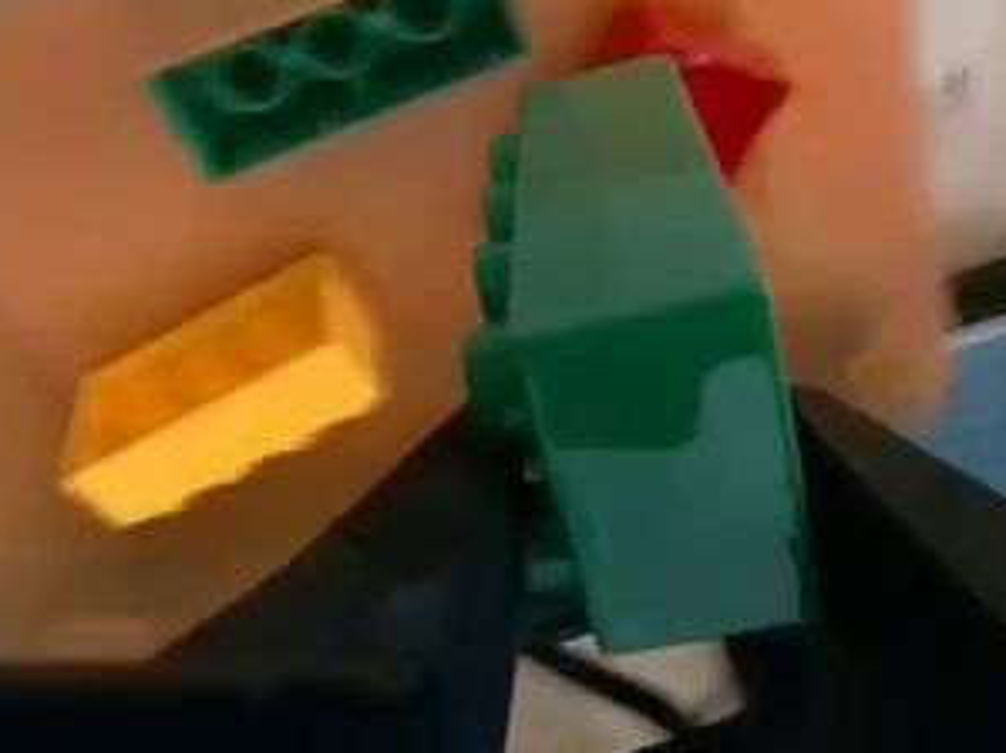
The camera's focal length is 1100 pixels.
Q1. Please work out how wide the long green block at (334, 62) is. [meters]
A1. 0.021 meters

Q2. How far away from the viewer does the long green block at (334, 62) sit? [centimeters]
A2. 18.8 centimeters

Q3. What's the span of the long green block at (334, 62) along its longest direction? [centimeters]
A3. 6.2 centimeters

